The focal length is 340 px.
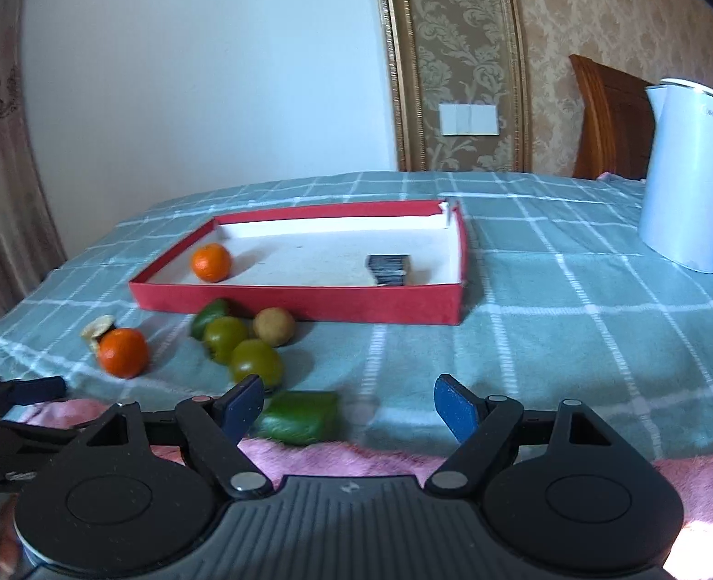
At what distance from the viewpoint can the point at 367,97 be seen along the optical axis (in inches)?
33.29

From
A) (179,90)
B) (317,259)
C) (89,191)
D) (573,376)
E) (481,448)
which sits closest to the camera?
(481,448)

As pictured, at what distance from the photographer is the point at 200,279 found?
32.5 cm

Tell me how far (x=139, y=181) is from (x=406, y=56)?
86.1cm

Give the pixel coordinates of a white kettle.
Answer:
(682, 176)

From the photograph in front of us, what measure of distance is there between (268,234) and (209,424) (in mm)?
379

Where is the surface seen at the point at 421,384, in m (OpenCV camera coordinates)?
(0.039, 0.057, 0.198)

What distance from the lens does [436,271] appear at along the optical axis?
12.01 inches

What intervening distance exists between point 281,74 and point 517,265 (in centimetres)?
82.6

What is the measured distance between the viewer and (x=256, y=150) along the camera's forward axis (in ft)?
2.920

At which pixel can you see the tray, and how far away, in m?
[298, 305], 0.252 m

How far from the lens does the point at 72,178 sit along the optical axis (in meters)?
0.821

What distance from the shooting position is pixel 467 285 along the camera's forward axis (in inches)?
11.26

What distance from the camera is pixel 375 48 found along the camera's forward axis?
2.542 feet

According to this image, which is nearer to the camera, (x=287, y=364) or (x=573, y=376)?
(x=573, y=376)

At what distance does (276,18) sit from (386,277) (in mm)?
892

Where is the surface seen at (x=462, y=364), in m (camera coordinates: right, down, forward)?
(0.068, 0.047, 0.208)

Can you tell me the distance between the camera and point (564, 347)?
0.206 meters

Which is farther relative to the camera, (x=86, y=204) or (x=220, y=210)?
(x=86, y=204)
